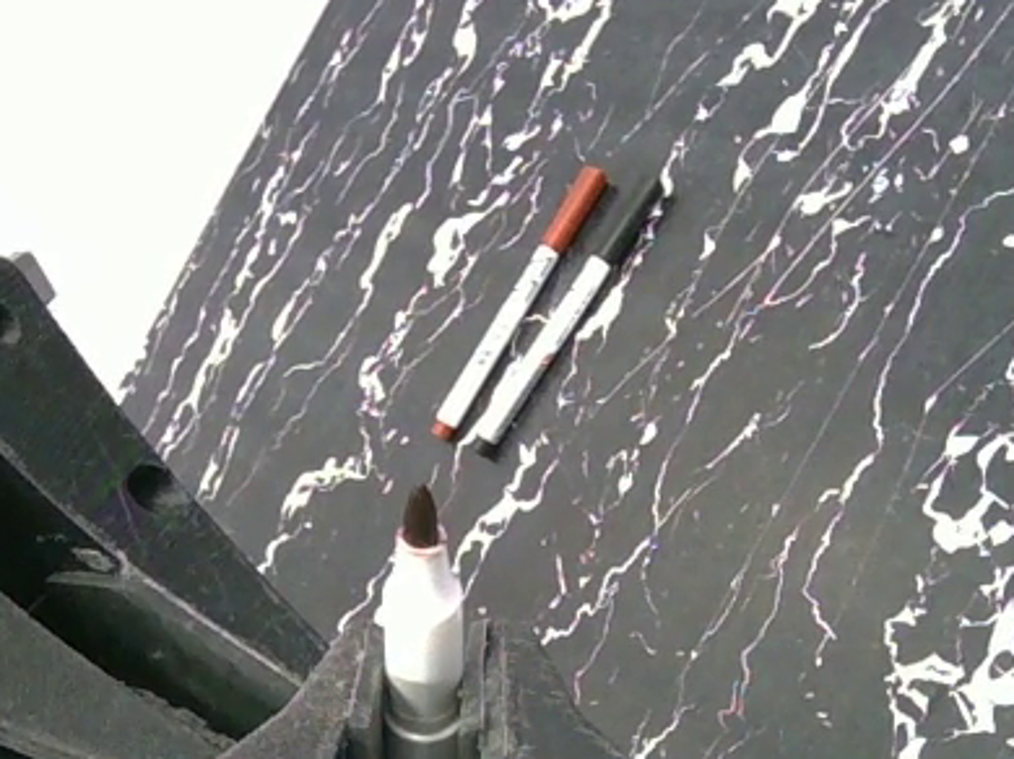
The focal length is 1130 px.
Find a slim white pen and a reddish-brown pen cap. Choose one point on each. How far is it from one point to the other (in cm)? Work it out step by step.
Slim white pen: at (425, 593), depth: about 11.3 cm
Reddish-brown pen cap: at (591, 183), depth: about 51.0 cm
Offset across the image: about 16.5 cm
Depth offset = 51.0 - 11.3 = 39.7 cm
Straight-line distance = sqrt(offset across the image^2 + depth offset^2) = sqrt(16.5^2 + 39.7^2) = 43.0 cm
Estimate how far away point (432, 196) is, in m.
0.603
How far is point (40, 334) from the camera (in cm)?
16.5
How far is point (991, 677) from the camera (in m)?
0.332
